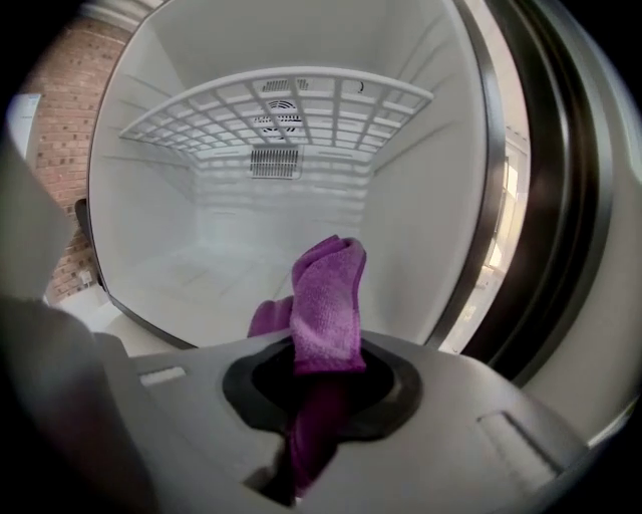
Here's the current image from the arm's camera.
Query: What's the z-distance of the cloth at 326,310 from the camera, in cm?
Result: 7.7 centimeters
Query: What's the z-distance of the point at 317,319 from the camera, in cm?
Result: 7.5 centimeters
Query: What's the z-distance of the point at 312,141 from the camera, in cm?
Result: 19.2 centimeters
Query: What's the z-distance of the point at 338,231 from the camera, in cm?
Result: 26.5 centimeters
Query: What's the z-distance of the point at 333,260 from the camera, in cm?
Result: 9.4 centimeters
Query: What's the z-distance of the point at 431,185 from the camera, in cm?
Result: 8.5 centimeters
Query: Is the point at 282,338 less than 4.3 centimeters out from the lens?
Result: nope
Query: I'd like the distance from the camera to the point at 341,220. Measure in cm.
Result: 26.1 centimeters
